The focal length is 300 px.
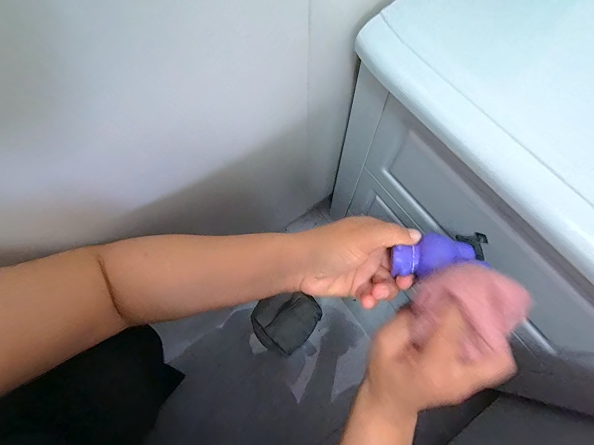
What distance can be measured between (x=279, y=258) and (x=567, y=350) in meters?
0.309

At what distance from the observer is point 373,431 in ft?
0.888

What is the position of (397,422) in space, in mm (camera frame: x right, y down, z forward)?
(89, 177, 268)

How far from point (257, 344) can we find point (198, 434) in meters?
0.207

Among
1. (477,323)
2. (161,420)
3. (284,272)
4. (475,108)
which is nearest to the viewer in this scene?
(477,323)

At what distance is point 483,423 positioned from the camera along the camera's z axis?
19.16 inches

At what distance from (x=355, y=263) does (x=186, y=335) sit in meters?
0.525

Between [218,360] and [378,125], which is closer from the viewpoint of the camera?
[378,125]

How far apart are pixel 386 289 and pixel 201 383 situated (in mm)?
565

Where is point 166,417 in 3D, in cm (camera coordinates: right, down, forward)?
(-26.9, 40.0, 62.3)

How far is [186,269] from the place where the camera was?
0.284 m

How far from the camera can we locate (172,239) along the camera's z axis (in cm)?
30.6

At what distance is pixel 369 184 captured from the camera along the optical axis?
0.487 m

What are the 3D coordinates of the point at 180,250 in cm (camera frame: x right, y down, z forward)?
(-11.4, 2.7, 29.6)

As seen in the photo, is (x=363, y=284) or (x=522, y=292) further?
(x=363, y=284)

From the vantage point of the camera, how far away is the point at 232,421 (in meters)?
0.650

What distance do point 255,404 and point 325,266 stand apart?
551 mm

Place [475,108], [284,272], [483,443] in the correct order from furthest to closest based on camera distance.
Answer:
[483,443]
[475,108]
[284,272]

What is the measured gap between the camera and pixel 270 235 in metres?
0.289

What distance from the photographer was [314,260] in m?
0.267

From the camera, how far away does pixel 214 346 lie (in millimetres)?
670

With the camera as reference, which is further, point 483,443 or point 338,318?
point 338,318

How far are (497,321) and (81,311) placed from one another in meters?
0.330
